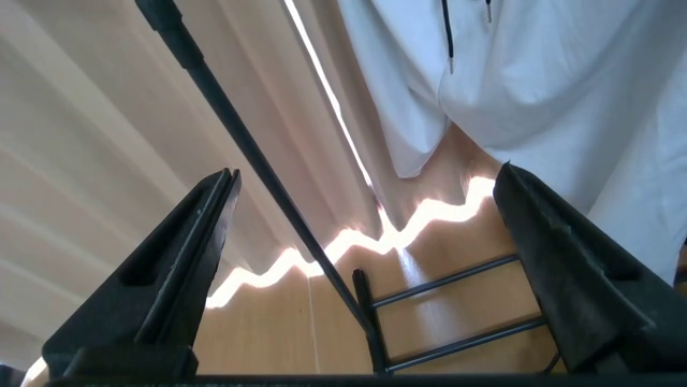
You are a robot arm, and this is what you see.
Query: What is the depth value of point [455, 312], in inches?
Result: 32.5
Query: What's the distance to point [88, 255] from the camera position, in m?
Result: 0.924
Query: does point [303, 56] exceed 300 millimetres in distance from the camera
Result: Yes
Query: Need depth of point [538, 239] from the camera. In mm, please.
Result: 131
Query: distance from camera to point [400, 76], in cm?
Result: 54.9
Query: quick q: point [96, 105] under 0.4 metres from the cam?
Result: No
